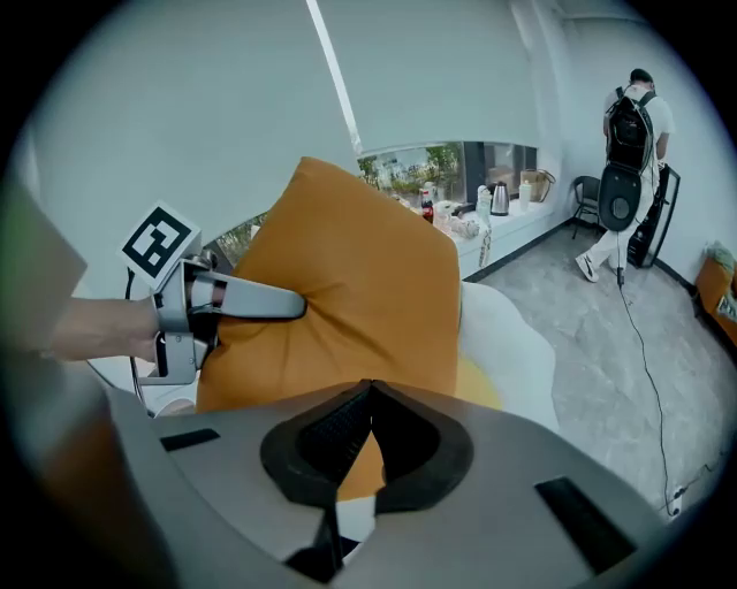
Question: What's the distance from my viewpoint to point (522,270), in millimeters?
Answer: Maybe 1078 millimeters.

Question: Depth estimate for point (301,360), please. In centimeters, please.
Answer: It's roughly 14.5 centimeters from the lens.

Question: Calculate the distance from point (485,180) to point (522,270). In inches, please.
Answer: My estimate is 28.3 inches.

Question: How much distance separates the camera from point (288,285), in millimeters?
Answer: 158 millimeters or so.

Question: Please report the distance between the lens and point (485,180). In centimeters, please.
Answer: About 95.5 centimeters.

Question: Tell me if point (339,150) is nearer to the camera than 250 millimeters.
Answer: Nope

